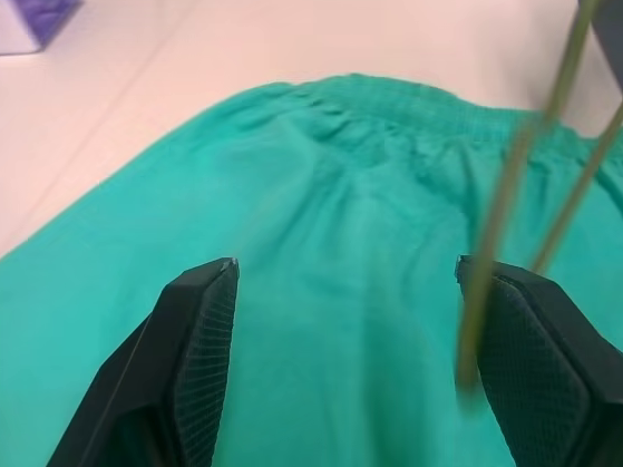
Along the camera's viewing axis, pixel <290, 90> is 11.9 inches out.
distance from pixel <376, 205> to pixel <84, 221> is roughly 6.6 inches
From the camera's viewpoint, the farther of pixel <154, 330> and pixel <84, 221> is pixel <84, 221>.
Looking at pixel <286, 425> and pixel <376, 205>, the one further back is pixel <376, 205>.
Judging by eye, pixel <242, 119> is 11.6 inches from the camera.
Along the camera's viewing axis, pixel <420, 177> is 9.7 inches out.
